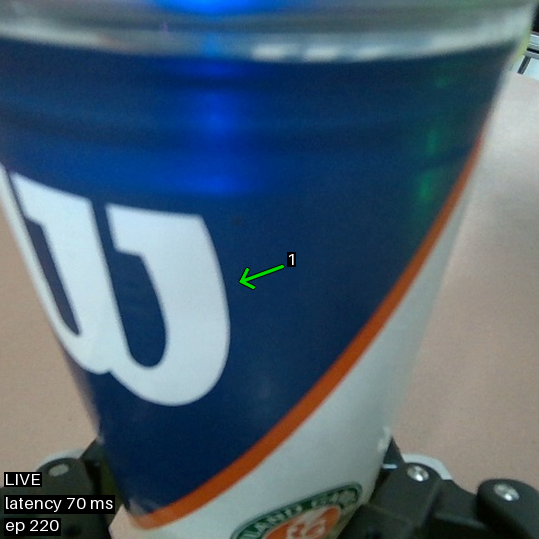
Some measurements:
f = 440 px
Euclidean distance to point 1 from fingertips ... 107 mm
